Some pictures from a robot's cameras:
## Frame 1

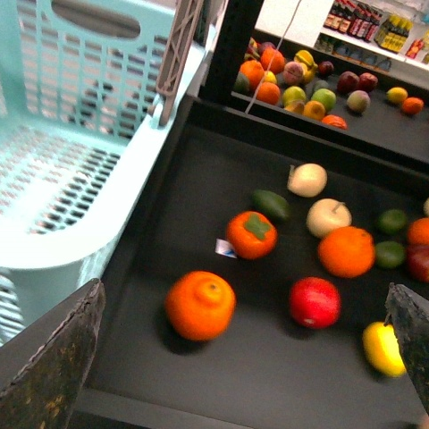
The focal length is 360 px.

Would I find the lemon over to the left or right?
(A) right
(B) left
A
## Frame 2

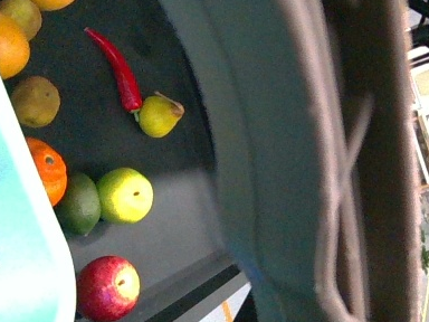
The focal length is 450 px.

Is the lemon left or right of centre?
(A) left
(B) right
A
